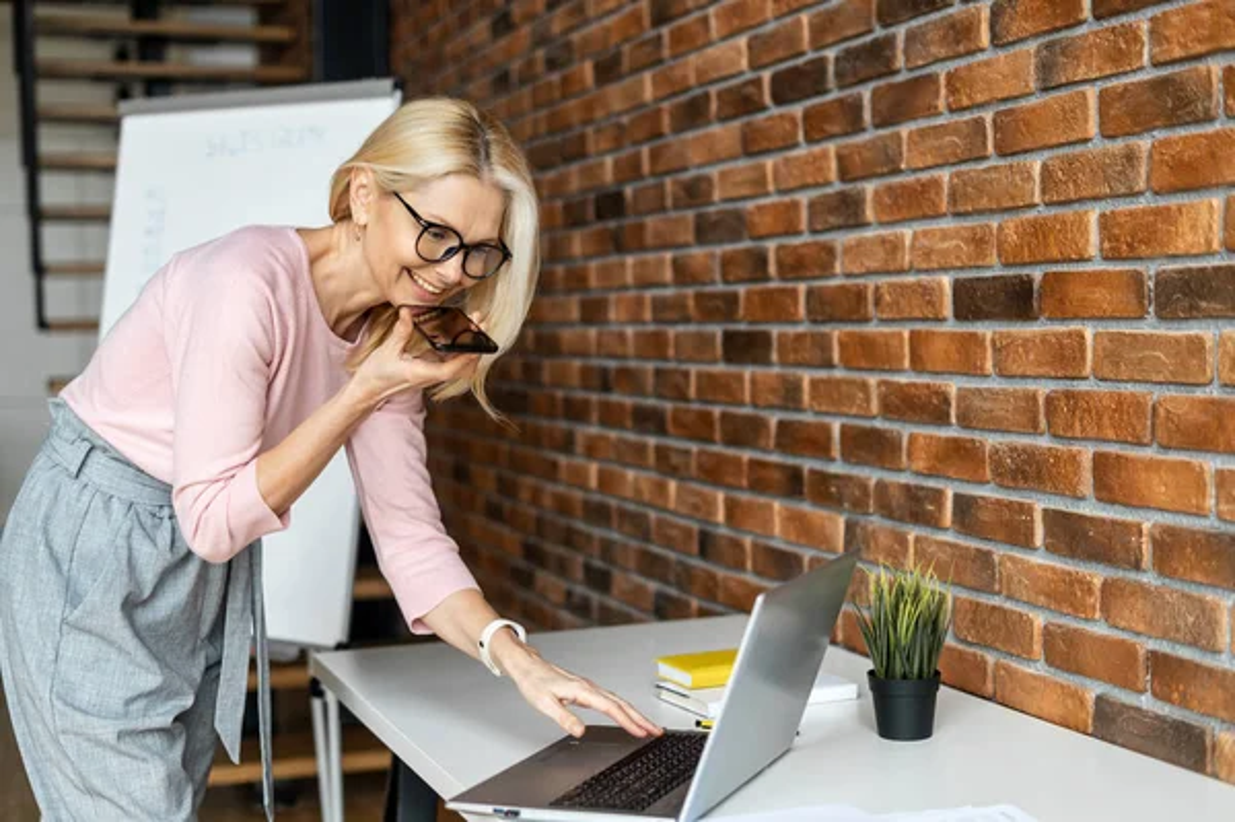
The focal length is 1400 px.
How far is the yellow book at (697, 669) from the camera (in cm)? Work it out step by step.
Endpoints: (657, 673), (733, 667)
Physical span ~ 10.2 cm
Span in the image = sqrt((733 - 657)**2 + (673 - 667)**2) = 76 px
Depth = focal length * physical span / span in the image = 1400 * 10.2 / 76 = 187.9 cm
